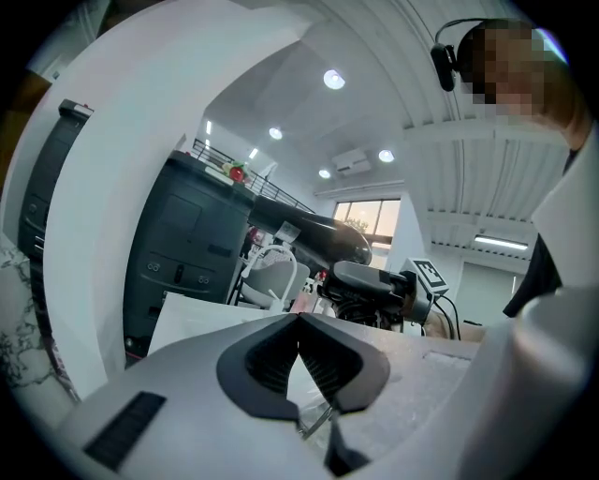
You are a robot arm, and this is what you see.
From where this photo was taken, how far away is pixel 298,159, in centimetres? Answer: Somewhere near 614.7 centimetres.
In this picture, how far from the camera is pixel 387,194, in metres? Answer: About 5.105 metres.
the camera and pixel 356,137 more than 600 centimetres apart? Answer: no
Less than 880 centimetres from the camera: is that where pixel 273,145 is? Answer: yes
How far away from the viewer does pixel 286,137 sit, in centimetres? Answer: Roughly 498.0 centimetres.
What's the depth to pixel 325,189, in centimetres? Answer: Estimated at 695.9 centimetres.
